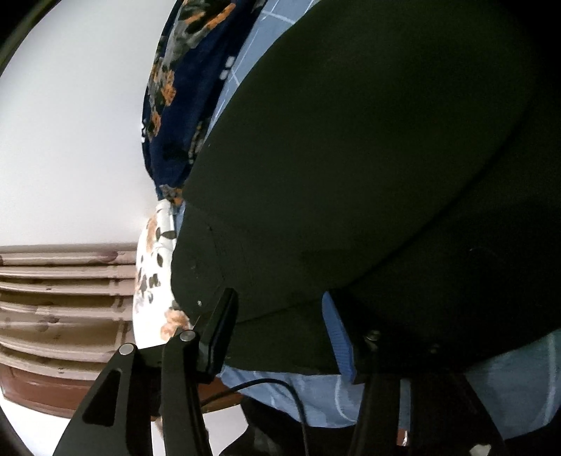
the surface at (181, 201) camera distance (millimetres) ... 576
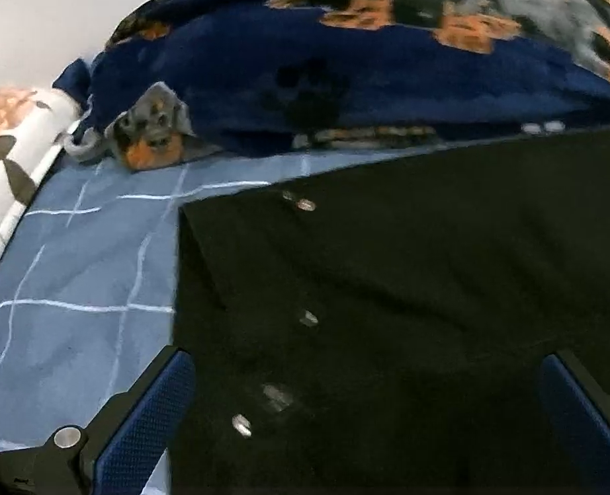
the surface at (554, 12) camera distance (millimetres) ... 289
